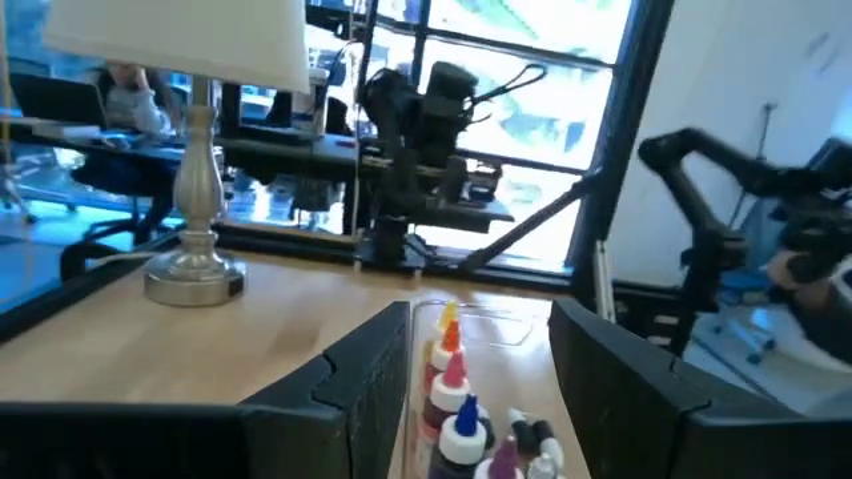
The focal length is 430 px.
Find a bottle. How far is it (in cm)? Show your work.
Location: (459, 451)
Edges: (440, 433), (483, 448)
Span in the image = √((483 − 440)² + (448 − 433)²) = 46 px
Real span ≈ 2.7 cm
Depth = focal length × real span / span in the image = 430 × 2.7 / 46 = 25.2 cm
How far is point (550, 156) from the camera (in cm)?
368.1
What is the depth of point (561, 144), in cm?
366.2
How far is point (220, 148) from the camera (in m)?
1.062
